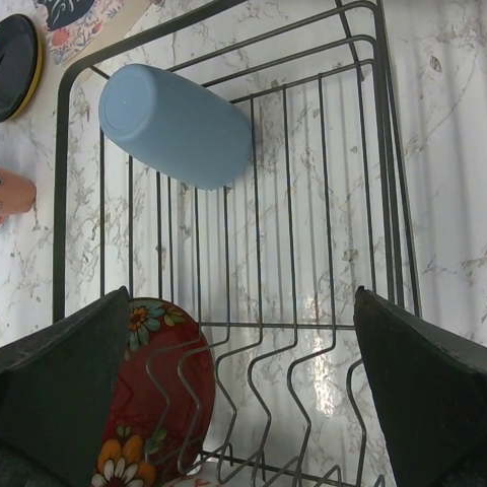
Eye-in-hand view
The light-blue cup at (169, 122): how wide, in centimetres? 6.6
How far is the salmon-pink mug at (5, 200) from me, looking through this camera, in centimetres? 47.5
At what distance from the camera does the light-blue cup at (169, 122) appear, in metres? 0.255
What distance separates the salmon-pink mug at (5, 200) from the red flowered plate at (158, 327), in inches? 11.5
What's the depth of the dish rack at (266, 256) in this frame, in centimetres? 34.1
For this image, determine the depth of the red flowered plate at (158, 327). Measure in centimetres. 32.3
